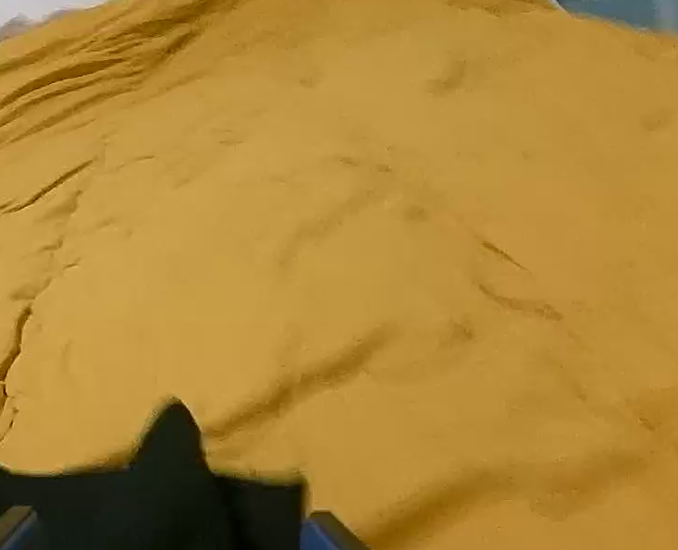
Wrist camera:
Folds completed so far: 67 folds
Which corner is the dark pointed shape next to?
The bottom left corner

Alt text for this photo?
A wrinkled mustard-yellow cloth fills the view, with a dark gripper part at the lower left.

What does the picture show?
It shows a close view of a creased yellow fabric spread out, with part of a black gripper at the bottom edge.

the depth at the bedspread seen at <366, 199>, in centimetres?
59.8 centimetres

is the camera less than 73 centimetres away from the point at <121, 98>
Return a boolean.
false

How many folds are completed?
67 folds have been completed so far.

